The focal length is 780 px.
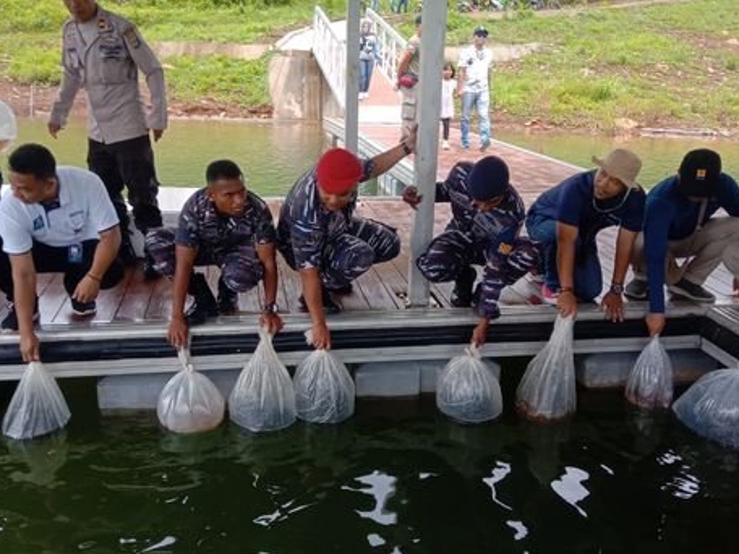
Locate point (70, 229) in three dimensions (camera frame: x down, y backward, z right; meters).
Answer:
(-0.23, -3.66, -1.42)

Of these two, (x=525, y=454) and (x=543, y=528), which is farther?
(x=525, y=454)

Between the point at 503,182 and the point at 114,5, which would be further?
the point at 114,5

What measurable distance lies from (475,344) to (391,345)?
1.37ft

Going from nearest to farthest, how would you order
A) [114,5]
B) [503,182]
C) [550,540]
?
[550,540], [503,182], [114,5]

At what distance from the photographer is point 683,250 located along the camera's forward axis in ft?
13.8

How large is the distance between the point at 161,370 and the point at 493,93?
1677cm

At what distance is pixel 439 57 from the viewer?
3.65m

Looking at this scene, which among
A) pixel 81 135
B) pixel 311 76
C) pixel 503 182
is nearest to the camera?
pixel 503 182

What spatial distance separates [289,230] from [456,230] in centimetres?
87

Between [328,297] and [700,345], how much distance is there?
1.97m

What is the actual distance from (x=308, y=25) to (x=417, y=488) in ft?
77.2

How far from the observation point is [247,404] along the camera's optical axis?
12.0 feet

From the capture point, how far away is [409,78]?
826 centimetres

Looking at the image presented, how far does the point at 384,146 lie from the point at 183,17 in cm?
1809

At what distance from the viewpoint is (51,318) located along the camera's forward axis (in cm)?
383

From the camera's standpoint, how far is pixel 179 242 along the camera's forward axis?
354 centimetres

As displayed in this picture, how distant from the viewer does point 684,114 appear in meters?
18.2

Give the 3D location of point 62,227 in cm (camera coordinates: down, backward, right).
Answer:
(-23, -364, -145)

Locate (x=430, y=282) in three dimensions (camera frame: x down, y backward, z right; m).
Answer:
(0.03, -4.26, 0.33)

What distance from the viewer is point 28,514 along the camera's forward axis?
302 centimetres

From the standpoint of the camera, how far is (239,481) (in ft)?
10.8

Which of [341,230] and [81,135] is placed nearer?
[341,230]
